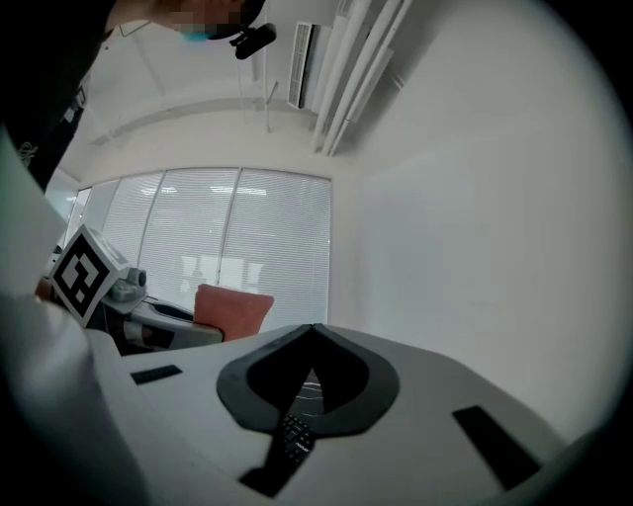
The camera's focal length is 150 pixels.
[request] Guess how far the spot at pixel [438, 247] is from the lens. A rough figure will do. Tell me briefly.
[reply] Roughly 63 centimeters.
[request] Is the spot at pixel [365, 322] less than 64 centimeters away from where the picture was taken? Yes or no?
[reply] No
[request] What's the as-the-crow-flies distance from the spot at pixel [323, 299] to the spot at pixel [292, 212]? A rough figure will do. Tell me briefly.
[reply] My estimate is 95 centimeters.
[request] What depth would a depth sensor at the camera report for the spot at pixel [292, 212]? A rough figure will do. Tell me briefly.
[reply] Estimated at 152 centimeters.
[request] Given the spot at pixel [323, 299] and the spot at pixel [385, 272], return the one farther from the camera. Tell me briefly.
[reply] The spot at pixel [323, 299].
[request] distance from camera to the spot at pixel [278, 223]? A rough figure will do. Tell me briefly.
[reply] About 148 centimeters from the camera.
